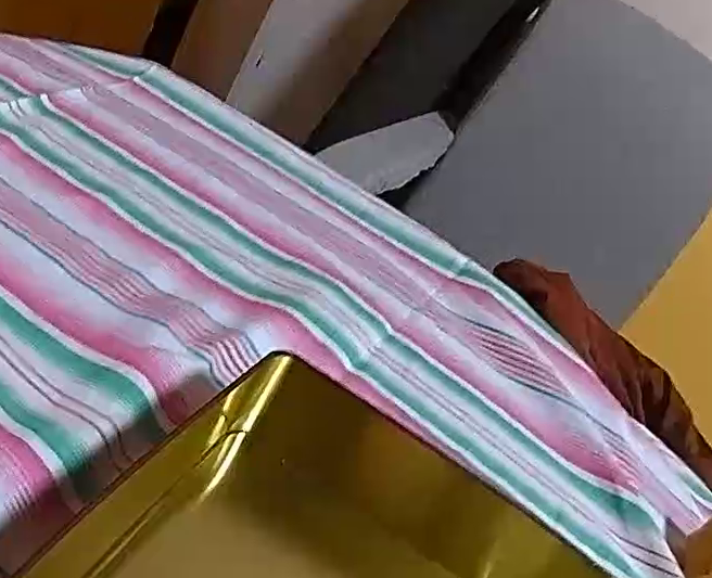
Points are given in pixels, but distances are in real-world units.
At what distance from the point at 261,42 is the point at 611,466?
1198 millimetres

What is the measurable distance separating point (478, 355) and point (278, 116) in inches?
41.81

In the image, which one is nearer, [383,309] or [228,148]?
[383,309]

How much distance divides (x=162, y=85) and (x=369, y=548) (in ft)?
1.51

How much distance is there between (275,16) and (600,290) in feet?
2.79

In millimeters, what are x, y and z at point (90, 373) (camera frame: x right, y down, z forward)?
(-113, 34, 269)

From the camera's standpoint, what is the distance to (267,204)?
0.48m

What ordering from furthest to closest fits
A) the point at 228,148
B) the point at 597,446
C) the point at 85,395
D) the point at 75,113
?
the point at 228,148
the point at 75,113
the point at 597,446
the point at 85,395

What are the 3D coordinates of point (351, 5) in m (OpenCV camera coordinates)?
(0.002, -0.578, 1.270)

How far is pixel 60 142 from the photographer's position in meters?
0.42

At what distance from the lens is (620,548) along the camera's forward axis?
0.36m

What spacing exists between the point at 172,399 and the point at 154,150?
0.830ft

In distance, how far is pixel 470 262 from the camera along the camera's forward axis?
53.2cm

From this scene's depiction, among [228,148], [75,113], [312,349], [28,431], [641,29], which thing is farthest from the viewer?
[641,29]

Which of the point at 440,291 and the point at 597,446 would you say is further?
the point at 440,291

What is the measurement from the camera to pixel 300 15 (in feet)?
4.29

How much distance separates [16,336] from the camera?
266mm

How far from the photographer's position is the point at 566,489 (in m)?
0.38

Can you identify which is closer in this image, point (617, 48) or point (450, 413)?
point (450, 413)

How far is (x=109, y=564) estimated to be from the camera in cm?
20.5

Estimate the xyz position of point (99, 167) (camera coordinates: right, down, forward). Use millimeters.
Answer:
(-167, -86, 419)

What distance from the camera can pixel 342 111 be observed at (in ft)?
3.76

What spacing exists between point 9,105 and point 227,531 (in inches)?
14.30
